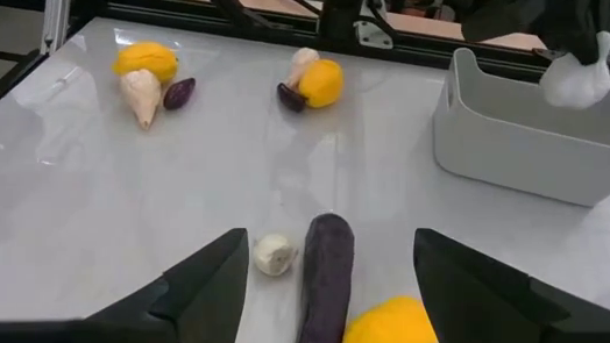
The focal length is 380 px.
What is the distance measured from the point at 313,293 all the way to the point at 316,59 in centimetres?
30.8

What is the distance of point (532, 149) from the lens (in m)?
0.353

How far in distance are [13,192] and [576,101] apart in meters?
0.509

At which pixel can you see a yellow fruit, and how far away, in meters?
[389,337], 0.231 meters

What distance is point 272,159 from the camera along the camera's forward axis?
38.6cm

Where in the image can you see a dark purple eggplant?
(321, 286)

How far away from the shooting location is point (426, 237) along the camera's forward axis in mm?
100

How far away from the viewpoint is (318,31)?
1.835 feet

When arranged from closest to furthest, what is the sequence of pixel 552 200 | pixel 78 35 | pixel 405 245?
pixel 405 245 → pixel 552 200 → pixel 78 35

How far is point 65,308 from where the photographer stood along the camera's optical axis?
0.833 ft

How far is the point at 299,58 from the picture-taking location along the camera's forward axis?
472 mm

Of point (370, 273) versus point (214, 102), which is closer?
point (370, 273)

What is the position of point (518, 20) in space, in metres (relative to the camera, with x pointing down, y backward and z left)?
(-0.110, -0.277, -0.155)

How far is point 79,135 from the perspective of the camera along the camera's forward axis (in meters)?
0.373

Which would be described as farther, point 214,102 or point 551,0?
point 214,102

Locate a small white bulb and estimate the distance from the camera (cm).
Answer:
(272, 252), 28.0 cm

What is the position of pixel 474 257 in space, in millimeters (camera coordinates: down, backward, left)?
(20, -87, -39)

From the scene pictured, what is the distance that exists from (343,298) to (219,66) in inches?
14.15

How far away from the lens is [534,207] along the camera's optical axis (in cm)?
38.9

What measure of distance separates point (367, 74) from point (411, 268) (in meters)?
0.305
